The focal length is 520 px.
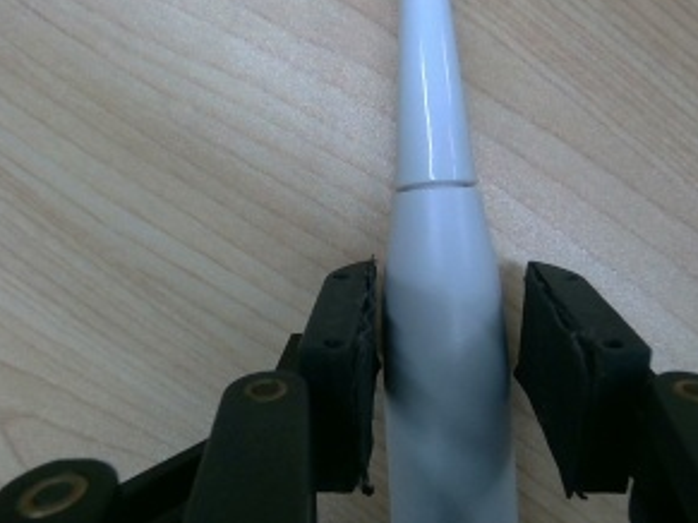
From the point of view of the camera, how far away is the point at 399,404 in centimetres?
8.7

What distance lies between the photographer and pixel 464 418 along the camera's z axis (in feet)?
0.269

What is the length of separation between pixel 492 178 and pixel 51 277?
0.325 feet

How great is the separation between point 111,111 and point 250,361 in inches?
2.45

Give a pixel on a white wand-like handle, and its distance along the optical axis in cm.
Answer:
[428, 106], 8.5 cm

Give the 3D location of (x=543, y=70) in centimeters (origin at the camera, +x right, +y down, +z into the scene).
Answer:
(4.2, -4.1, 10.9)

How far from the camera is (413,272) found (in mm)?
85

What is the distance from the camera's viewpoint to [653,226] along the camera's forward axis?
10.7 centimetres

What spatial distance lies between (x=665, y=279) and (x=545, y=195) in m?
0.032

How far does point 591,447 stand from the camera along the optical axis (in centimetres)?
6.9

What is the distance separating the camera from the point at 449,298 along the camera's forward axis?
82 mm

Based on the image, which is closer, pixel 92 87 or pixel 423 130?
pixel 423 130

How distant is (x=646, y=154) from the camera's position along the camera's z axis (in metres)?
0.107

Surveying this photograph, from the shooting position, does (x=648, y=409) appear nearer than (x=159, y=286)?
Yes

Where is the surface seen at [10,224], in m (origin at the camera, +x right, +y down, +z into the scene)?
(-0.073, -0.008, 0.123)

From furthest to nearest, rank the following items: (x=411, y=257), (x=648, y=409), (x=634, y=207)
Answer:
(x=634, y=207), (x=411, y=257), (x=648, y=409)

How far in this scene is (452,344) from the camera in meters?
0.082

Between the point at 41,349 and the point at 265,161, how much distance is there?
0.211 feet
